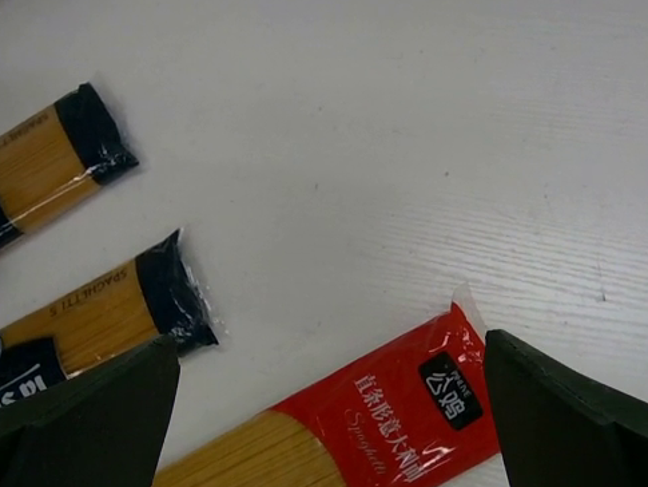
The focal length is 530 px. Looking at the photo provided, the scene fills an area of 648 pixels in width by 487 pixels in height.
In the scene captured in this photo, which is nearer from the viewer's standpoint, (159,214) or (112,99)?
(159,214)

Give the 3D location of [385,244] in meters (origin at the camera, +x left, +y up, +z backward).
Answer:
(-0.040, -0.001, -0.341)

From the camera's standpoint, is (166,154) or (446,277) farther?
(166,154)

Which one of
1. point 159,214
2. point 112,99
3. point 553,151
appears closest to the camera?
point 553,151

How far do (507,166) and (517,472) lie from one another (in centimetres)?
26.1

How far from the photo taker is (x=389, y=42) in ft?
1.27

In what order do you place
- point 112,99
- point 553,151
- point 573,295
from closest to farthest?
point 573,295
point 553,151
point 112,99

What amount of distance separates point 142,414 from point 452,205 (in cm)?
25.8

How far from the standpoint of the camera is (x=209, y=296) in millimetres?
353

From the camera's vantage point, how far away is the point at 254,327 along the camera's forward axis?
340 millimetres

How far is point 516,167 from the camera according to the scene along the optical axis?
0.34 m

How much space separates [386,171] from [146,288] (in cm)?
17.2

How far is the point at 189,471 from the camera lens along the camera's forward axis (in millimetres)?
297

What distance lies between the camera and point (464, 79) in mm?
368

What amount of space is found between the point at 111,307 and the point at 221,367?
0.253 feet

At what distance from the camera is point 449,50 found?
14.84 inches

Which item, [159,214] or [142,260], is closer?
[142,260]

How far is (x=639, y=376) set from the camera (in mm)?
287

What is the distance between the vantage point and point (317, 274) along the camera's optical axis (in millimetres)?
343

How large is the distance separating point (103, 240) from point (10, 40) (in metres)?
0.21

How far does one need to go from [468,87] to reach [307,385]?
0.23m

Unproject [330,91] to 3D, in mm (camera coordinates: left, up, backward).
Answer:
(-5, 108, -385)

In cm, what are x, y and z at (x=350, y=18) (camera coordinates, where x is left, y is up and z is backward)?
(-2.0, 16.7, -40.2)
